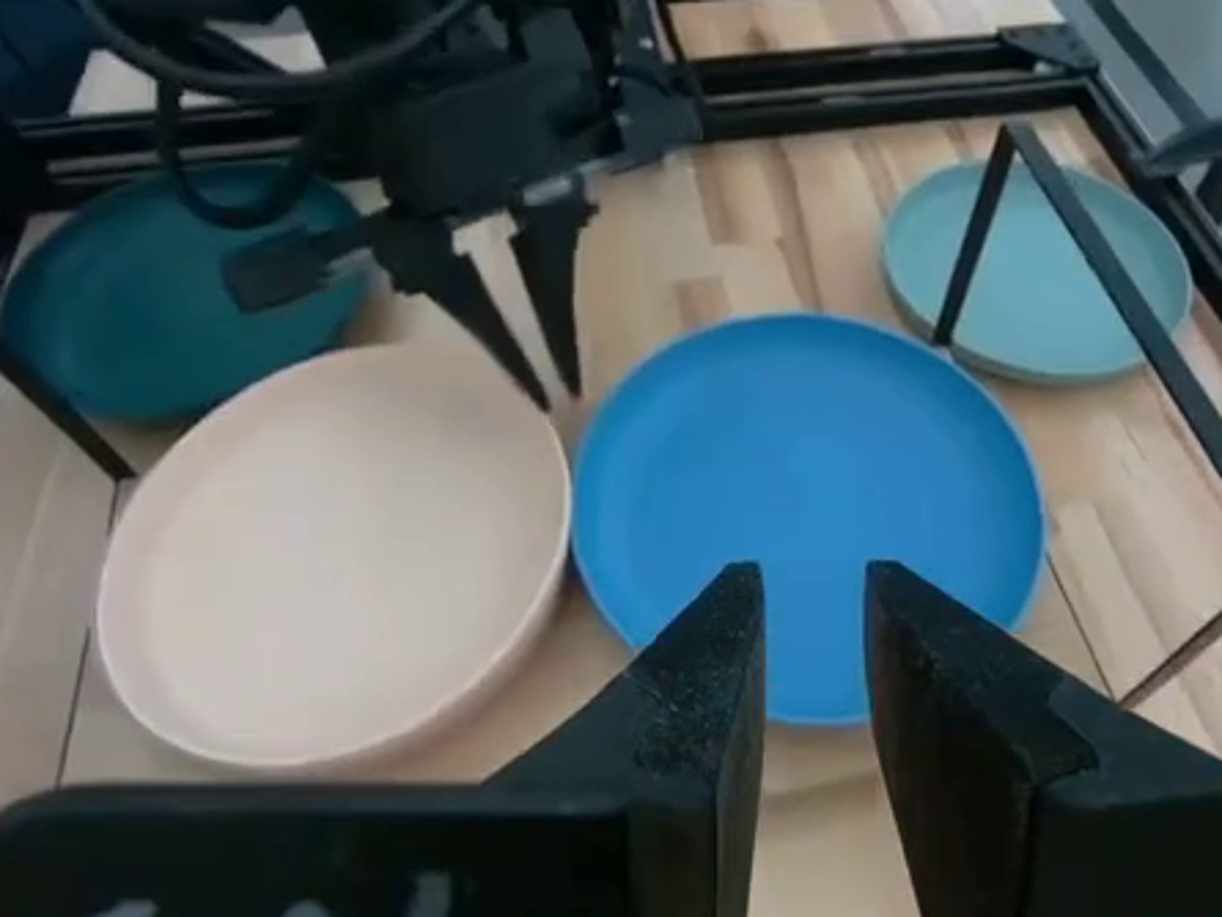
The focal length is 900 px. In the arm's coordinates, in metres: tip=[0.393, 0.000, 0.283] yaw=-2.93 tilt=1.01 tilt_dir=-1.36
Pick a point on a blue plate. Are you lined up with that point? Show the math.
Blue plate: at (811, 503)
Going straight down, the gripper lands: below the picture
Offset right in the picture ≈ 0.025 m
Offset up in the picture ≈ 0.162 m
Picture right, in the arm's axes = (cos(yaw), sin(yaw)) = (cos(-2.93), sin(-2.93)) = (-0.978, -0.210)
Picture up, in the arm's axes = (-sin(yaw), cos(yaw)) = (0.210, -0.978)
Move = offset right × picture right + offset up × picture up = 0.025 × (-0.978, -0.210) + 0.162 × (0.210, -0.978) = (0.010, -0.164) m
Target = tip + move = (0.393, 0.000) + (0.010, -0.164) = (0.403, -0.164) m
Length of the move = √(0.010² + (-0.164)²) = 0.164 m
Lined up (within 0.02 m)? 0.164 ≥ 0.02, so no
